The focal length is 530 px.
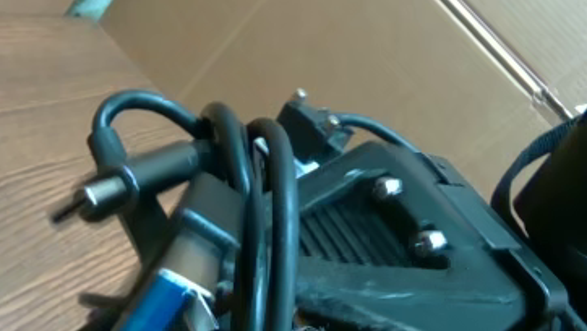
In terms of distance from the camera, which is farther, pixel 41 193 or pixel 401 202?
pixel 41 193

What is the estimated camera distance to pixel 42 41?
778mm

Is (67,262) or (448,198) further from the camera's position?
(67,262)

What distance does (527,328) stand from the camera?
13.7cm

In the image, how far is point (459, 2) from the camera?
74.3cm

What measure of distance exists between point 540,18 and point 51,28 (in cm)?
71.4

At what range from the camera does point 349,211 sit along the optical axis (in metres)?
0.149

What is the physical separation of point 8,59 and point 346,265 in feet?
2.356

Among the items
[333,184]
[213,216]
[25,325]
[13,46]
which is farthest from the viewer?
[13,46]

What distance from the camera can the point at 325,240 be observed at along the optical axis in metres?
0.137

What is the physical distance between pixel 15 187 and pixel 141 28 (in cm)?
43.9

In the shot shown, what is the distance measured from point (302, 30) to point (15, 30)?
0.422 m

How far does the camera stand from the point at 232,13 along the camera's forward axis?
33.38 inches

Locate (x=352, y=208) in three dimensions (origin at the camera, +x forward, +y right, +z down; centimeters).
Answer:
(15.0, 1.6, 1.2)

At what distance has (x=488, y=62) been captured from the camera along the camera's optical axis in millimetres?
745

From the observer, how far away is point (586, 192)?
199 mm

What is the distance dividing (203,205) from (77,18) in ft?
2.946

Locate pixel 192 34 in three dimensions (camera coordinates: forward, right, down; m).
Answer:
(0.881, -0.170, -0.217)

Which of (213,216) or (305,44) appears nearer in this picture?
(213,216)

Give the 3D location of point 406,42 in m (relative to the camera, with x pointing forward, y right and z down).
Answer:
(0.775, 0.161, -0.175)

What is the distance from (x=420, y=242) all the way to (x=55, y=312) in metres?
0.458

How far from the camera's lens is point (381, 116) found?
2.660 ft

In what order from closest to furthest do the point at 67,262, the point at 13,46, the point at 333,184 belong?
the point at 333,184
the point at 67,262
the point at 13,46
